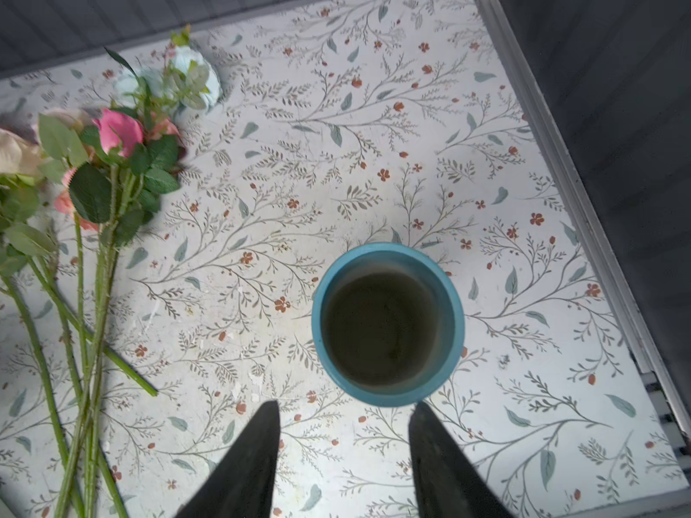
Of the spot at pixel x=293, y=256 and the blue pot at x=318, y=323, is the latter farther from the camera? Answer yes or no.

No

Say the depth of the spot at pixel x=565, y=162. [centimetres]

39.4 centimetres

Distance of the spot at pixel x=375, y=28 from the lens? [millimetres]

452 millimetres

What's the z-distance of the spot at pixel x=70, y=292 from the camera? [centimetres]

38.3 centimetres

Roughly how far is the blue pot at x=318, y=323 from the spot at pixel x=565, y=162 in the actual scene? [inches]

17.1 inches

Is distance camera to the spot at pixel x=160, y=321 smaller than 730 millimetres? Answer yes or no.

Yes

